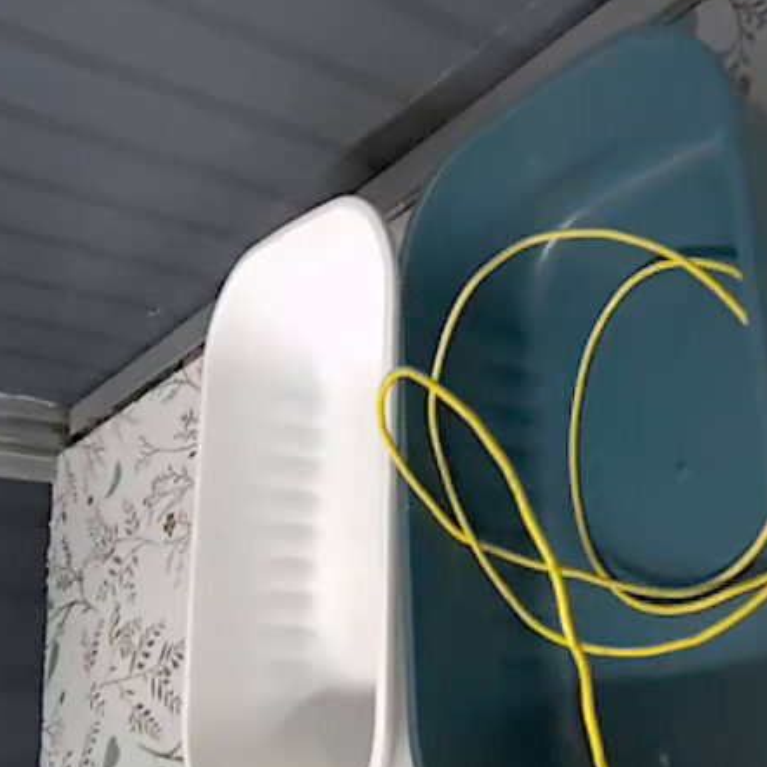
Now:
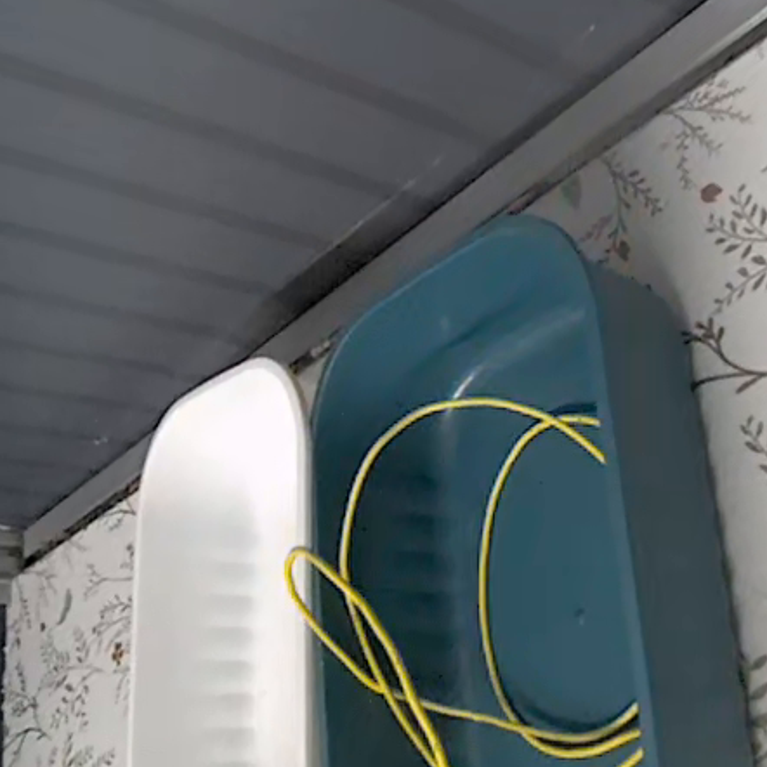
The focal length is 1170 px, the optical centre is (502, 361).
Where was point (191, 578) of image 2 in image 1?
[256, 437]
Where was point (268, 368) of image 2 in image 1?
[353, 207]
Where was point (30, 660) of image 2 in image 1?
[76, 534]
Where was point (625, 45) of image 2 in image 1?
out of view
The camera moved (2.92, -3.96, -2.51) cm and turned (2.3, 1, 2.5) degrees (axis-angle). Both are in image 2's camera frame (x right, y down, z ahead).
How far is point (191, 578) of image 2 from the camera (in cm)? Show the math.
Match in image 1: (256, 437)
Lens distortion: small, but non-square pixels can throw off triangulation
Depth by eye ≈ 59.2 cm
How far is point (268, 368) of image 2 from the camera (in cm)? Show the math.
Match in image 1: (353, 207)
Lens distortion: small, but non-square pixels can throw off triangulation
Depth by eye ≈ 50.5 cm
